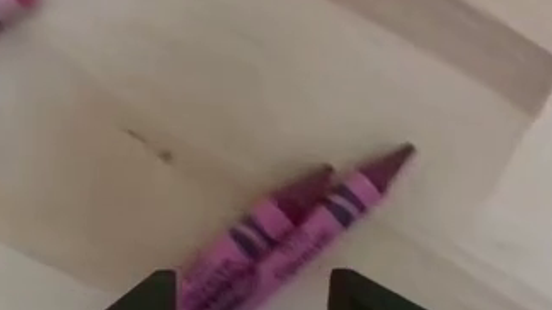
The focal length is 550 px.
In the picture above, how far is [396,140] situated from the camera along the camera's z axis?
12.3 cm

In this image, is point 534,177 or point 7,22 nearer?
point 7,22

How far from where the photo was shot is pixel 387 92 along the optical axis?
122 mm

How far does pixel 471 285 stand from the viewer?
0.130 meters

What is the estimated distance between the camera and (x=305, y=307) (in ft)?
0.408

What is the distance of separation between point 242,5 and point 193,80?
0.060ft

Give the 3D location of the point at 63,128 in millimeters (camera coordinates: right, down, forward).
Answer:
(-44, -6, 112)

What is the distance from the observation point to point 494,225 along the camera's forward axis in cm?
12.9

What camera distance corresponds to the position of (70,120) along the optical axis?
0.112 metres

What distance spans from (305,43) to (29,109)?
0.059 metres

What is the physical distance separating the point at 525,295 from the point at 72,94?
111 millimetres

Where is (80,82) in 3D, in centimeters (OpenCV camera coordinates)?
(-4.0, -1.5, 11.1)

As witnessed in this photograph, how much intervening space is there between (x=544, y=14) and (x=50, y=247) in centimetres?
11.6

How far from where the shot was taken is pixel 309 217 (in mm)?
118

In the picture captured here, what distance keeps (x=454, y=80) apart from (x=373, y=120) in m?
0.019

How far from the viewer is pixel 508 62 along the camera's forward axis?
4.94 inches

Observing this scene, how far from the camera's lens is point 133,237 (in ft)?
0.382

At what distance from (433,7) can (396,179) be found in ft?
0.120

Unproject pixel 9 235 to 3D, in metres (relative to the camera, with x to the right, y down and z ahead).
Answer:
(-0.058, 0.017, 0.112)
